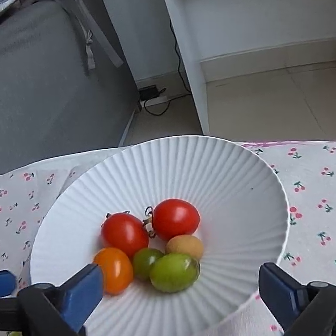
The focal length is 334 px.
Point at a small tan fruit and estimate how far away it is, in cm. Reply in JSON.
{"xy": [185, 245], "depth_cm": 24.6}
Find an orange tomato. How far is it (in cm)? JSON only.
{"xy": [113, 269], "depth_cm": 23.2}
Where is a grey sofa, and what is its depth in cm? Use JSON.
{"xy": [5, 89], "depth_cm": 48.9}
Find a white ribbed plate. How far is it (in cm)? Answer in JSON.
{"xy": [228, 173], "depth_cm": 28.6}
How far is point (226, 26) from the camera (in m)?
1.121
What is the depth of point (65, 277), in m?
0.250
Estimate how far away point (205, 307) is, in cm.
20.3
